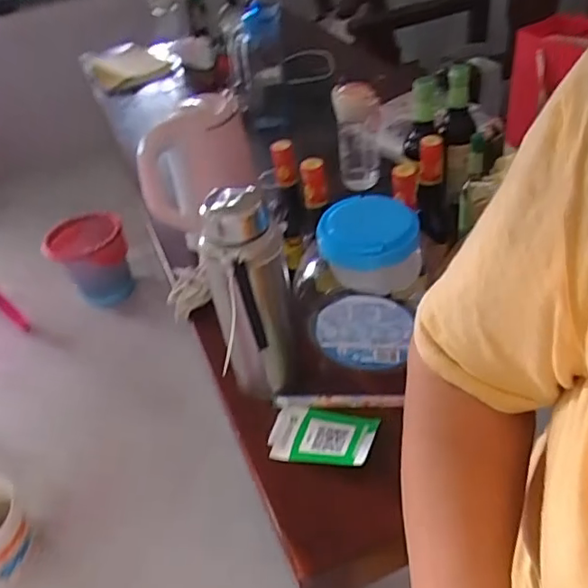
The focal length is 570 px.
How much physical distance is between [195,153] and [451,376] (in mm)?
743

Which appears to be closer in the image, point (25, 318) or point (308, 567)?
point (308, 567)

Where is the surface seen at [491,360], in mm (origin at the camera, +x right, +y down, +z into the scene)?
(101, 34, 282)

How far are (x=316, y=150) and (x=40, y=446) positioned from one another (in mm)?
1188

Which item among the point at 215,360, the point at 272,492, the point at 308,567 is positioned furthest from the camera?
the point at 215,360

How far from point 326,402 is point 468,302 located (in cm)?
45.9

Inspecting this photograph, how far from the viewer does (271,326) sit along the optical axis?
2.204ft

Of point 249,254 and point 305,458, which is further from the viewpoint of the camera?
point 305,458

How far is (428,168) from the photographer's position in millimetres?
784

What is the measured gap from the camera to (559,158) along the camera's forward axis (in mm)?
216

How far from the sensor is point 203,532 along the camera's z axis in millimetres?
1138

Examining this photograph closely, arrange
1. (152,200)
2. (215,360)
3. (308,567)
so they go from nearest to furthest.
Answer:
1. (308,567)
2. (215,360)
3. (152,200)

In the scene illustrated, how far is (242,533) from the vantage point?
44.38 inches

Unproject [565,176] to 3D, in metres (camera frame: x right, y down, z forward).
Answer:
(0.104, -0.045, 0.212)

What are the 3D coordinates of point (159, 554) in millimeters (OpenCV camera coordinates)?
(-265, 513, 1119)

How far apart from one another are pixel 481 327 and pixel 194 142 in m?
0.738

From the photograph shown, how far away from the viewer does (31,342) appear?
2027mm

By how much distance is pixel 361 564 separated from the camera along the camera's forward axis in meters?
0.583

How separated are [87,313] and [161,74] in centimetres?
85.4

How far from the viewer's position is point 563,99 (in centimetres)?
21.4

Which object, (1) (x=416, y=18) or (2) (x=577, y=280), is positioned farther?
(1) (x=416, y=18)

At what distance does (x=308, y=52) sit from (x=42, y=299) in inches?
46.99

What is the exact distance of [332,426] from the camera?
700mm
